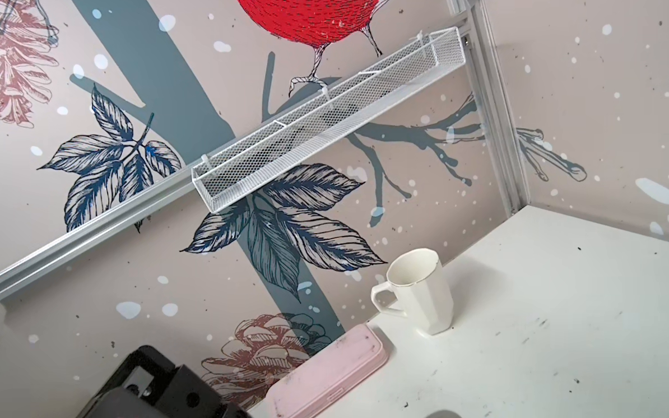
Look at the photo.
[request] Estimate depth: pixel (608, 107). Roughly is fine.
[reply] 57 centimetres
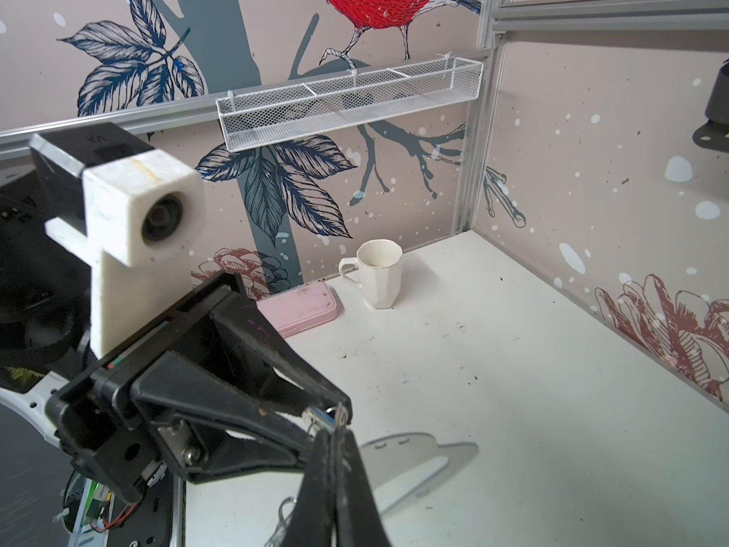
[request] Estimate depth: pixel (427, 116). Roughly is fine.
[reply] 67 centimetres
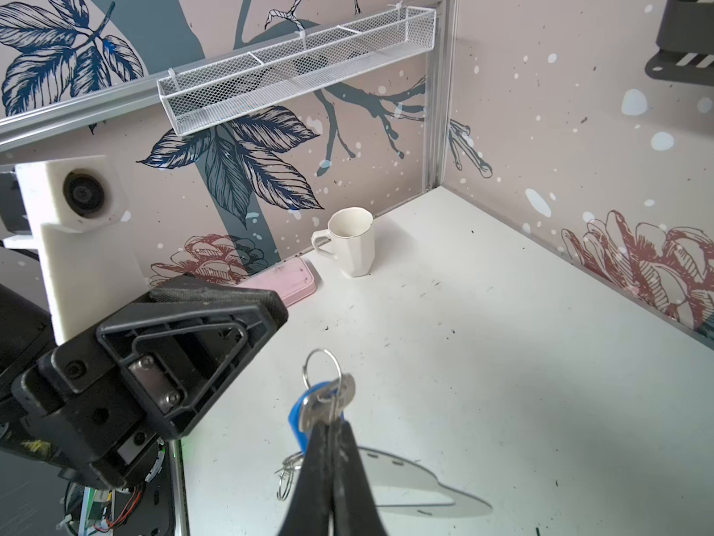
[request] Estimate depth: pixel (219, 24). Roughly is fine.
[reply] 44 centimetres
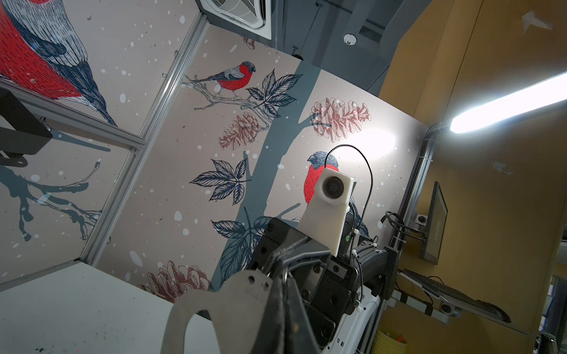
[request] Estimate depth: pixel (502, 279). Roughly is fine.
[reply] 84 centimetres
